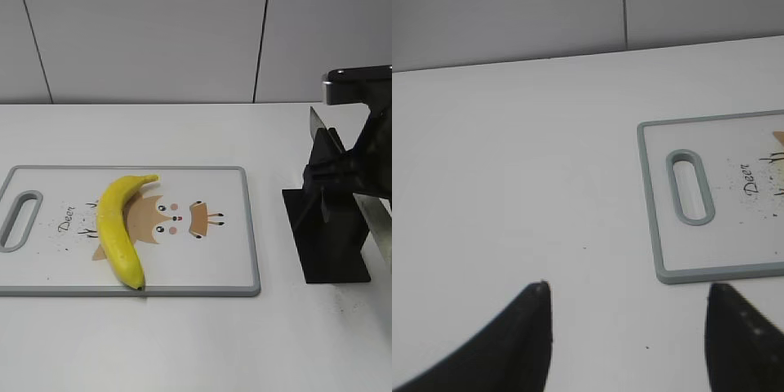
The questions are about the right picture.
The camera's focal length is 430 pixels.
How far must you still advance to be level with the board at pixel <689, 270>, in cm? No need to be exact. 25 cm.
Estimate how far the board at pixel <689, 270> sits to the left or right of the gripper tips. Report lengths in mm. Right 59 mm.
